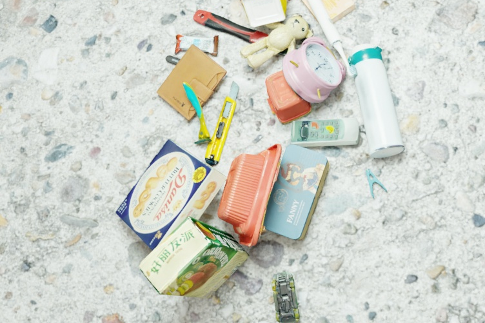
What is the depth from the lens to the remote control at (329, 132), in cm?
116.4
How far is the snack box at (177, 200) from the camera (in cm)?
113.2
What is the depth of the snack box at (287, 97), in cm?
118.0
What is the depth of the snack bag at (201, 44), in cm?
128.6
